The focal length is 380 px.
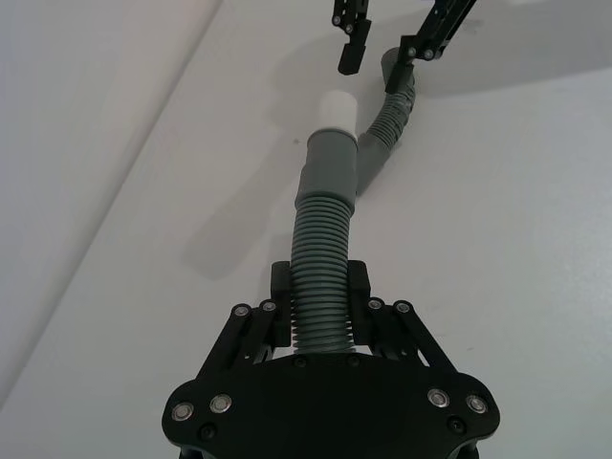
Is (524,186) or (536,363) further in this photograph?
(524,186)

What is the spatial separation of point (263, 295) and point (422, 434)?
183mm

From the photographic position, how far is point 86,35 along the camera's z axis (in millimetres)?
336

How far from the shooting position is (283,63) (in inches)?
15.50

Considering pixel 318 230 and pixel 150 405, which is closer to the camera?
pixel 318 230

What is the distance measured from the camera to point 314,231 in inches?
6.49

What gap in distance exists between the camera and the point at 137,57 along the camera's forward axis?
0.39 meters

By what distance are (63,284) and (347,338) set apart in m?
0.25

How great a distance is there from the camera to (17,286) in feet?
0.96

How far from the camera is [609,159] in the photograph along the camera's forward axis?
279 millimetres

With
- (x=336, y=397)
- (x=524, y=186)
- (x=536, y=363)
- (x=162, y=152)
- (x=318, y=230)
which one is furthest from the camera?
(x=162, y=152)

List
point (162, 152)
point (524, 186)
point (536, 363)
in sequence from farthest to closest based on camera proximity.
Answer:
point (162, 152)
point (524, 186)
point (536, 363)

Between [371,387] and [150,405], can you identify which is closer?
[371,387]

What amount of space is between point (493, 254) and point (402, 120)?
0.12m

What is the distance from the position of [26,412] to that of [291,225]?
0.712 feet

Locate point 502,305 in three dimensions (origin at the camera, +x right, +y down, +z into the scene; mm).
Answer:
(126, 47, 238)

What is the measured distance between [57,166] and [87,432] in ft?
0.74

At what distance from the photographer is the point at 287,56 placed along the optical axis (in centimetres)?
39.8

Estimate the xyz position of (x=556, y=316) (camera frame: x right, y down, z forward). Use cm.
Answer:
(15.5, 5.3, 23.0)

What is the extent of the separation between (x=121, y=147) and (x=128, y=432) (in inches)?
10.15

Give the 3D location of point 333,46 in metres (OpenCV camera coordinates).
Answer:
(0.030, -0.196, 0.396)

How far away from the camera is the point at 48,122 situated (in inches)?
12.61

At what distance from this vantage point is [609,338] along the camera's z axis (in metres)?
0.22
